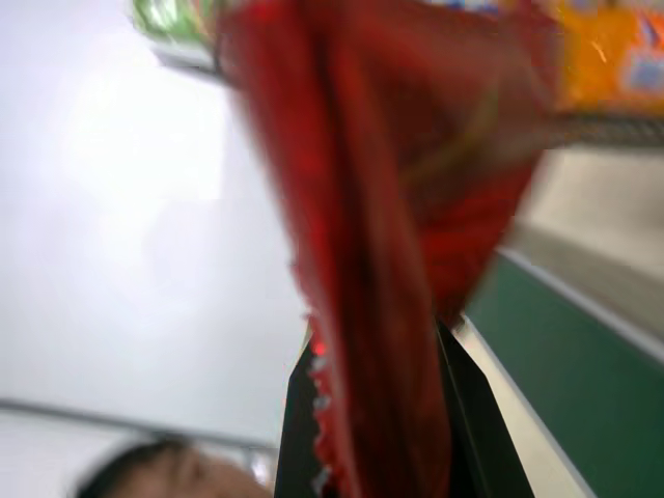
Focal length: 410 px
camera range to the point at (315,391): 0.067 metres
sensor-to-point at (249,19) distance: 0.068 metres
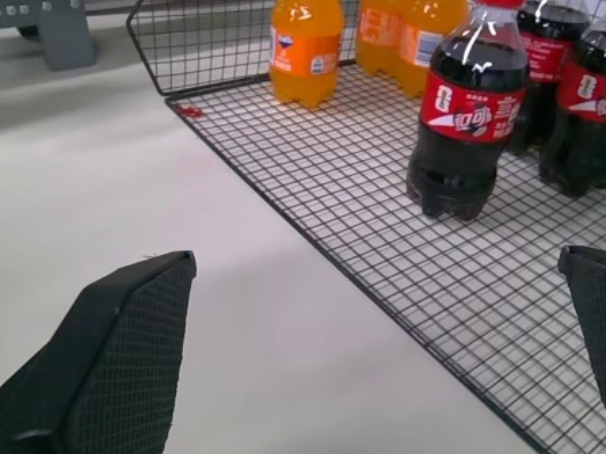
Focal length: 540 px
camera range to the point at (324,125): 0.461 metres
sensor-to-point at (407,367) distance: 0.266 metres
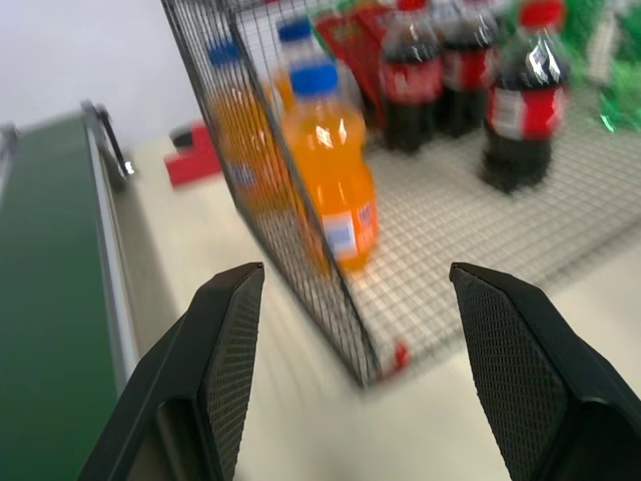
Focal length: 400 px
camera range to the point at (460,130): 0.442 metres
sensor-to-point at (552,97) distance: 0.300 metres
